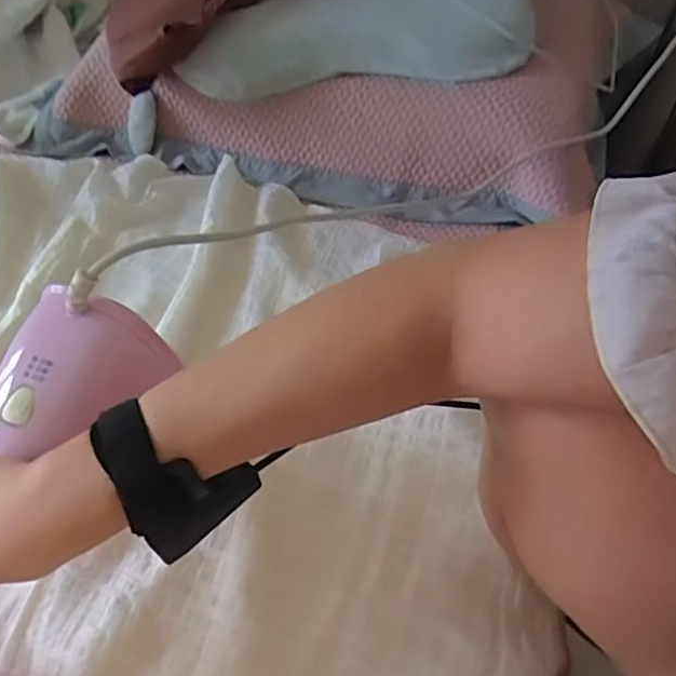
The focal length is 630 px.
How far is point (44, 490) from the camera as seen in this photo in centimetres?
29.0

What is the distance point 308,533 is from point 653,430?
0.276 metres

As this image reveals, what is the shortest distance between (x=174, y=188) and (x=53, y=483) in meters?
0.457

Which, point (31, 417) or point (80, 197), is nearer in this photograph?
point (31, 417)

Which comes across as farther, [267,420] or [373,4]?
[373,4]

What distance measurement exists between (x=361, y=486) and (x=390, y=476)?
0.080 ft

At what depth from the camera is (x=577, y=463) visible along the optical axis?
0.926 feet

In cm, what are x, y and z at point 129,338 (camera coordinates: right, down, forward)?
(-13.2, 0.0, 38.4)

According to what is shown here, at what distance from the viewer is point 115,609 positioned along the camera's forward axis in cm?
39.5

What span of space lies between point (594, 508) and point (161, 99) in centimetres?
62.5

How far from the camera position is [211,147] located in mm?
713

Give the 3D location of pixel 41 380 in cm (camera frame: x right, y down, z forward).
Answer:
(-17.6, 2.5, 35.7)

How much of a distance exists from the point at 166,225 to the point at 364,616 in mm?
442

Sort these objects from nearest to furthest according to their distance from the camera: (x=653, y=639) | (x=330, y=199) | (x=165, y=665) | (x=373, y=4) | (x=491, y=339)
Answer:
1. (x=491, y=339)
2. (x=653, y=639)
3. (x=165, y=665)
4. (x=373, y=4)
5. (x=330, y=199)

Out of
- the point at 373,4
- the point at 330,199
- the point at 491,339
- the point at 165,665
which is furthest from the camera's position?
the point at 330,199

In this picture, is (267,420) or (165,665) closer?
(267,420)

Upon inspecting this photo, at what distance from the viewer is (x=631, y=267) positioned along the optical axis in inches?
9.02

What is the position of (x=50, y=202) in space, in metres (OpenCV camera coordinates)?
(-0.307, -0.144, 0.653)

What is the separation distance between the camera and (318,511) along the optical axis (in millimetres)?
460

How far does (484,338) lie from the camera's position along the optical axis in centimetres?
27.2

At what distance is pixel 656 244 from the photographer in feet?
0.746

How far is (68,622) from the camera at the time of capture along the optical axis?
1.282 ft

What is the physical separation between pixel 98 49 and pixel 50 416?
527 mm
